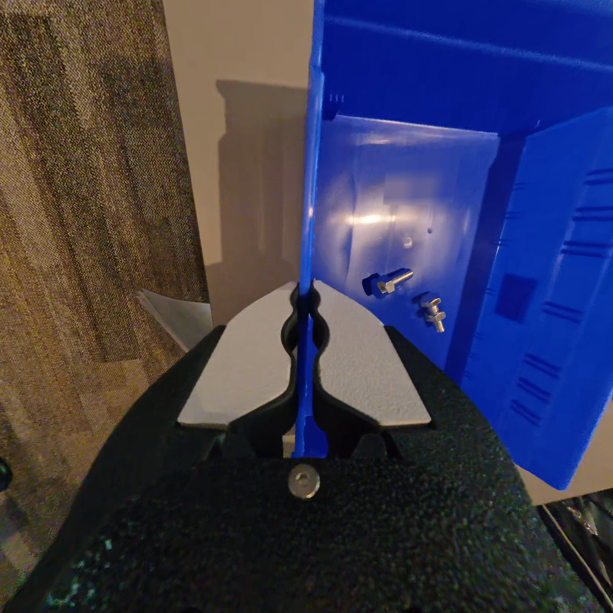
Tell me the distance from the viewpoint to the silver bolt at x=394, y=279.
(A) 219mm (B) 309mm
(A)
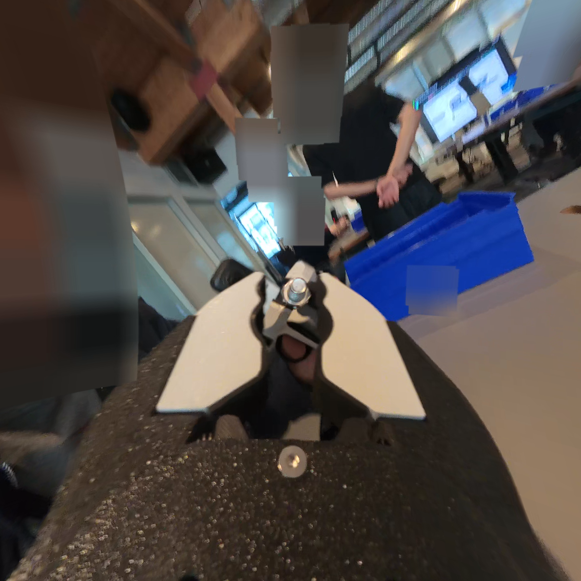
Tell me the distance from the viewpoint to the grey table at x=471, y=377.
(A) 168mm (B) 251mm
(B)
